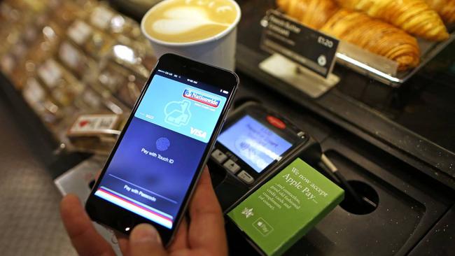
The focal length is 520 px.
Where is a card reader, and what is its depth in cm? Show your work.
Pixel: (256, 149)
Endpoints: (214, 182), (294, 125)
Apparent size = √((294 − 214)² + (182 − 125)²) = 98 px
Real size ≈ 8.1 cm
Depth = focal length × real size ÷ apparent size = 520 × 8.1 ÷ 98 = 43.0 cm
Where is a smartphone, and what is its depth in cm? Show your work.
Pixel: (162, 146)
Endpoints: (117, 230), (207, 65)
Apparent size = √((207 − 117)² + (230 − 65)²) = 188 px
Real size ≈ 14.5 cm
Depth = focal length × real size ÷ apparent size = 520 × 14.5 ÷ 188 = 40.1 cm
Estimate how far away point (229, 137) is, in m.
0.437
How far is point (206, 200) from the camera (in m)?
0.382
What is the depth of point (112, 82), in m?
0.578
